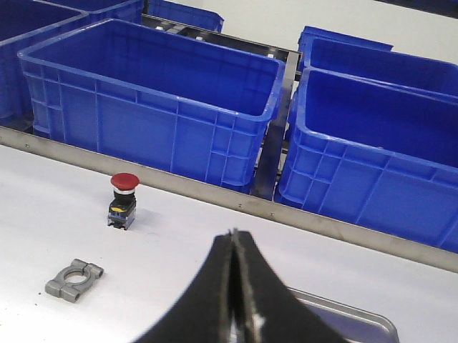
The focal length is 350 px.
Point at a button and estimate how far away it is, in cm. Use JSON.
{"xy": [122, 201], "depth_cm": 50.4}
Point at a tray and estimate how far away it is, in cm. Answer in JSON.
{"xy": [351, 317], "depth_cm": 45.5}
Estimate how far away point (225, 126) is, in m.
0.558
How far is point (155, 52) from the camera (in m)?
0.841
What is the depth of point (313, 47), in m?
1.053
